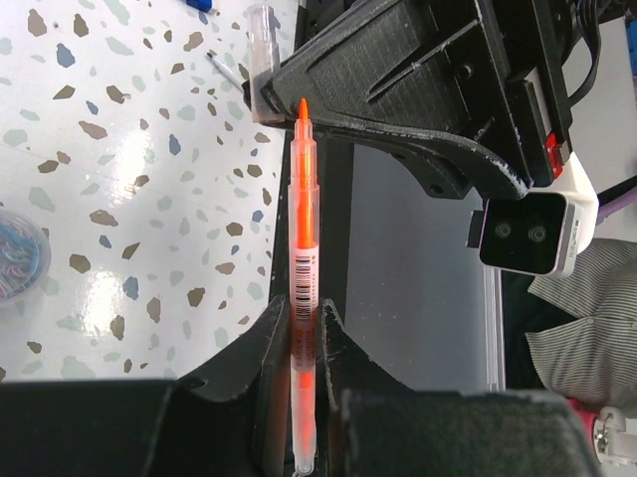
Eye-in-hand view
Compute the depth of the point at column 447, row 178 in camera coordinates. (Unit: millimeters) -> 185 mm
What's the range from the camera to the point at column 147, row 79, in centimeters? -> 34.7 cm
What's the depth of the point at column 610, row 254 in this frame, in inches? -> 35.7 in
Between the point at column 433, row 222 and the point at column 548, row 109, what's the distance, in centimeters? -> 50.4 cm
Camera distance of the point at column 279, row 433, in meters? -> 0.110 m
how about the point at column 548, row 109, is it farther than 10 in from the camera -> No
